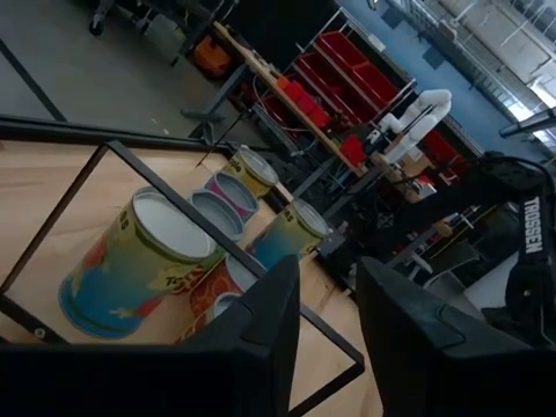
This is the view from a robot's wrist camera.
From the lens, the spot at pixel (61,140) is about 0.48 m away.
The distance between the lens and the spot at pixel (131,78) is 3.14 m.
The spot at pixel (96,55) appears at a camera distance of 2.98 m.
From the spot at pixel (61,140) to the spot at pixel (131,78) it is 2.98 m.
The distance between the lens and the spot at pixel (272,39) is 3.66 m.
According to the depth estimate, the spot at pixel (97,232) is 0.25 m from the camera.
